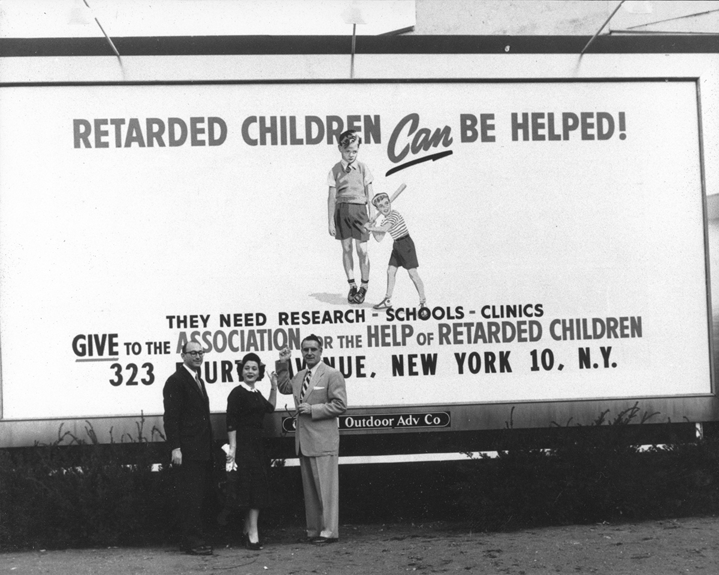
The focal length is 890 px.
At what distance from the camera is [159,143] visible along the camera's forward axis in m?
7.44

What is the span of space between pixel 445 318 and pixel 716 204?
2543 millimetres

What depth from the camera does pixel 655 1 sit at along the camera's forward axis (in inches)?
310

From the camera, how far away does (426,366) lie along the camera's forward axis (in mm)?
7445

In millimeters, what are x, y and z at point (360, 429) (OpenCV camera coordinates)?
(7, 1177, 7379)

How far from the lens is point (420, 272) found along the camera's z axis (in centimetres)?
750

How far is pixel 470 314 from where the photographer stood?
7.50 meters

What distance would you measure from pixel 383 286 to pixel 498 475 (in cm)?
180

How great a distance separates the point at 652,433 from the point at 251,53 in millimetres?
4687

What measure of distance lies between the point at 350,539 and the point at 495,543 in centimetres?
118

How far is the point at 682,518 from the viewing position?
24.3ft

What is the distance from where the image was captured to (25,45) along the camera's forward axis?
741cm

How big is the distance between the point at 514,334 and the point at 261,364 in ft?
7.01

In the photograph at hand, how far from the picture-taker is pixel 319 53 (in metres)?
7.55

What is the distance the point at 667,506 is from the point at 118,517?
4.45 m

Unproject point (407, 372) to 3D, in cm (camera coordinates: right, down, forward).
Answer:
(40, 71, 742)

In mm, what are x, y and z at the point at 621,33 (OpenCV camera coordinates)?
(2282, -2211, 7750)

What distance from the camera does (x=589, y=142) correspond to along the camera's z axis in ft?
25.1
